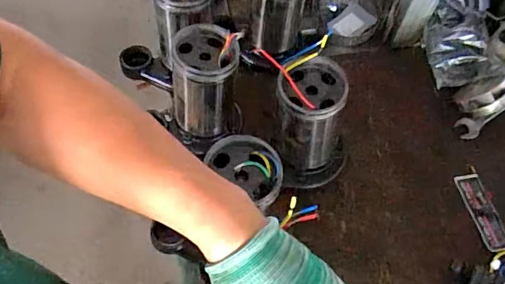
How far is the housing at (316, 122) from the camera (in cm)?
66.0
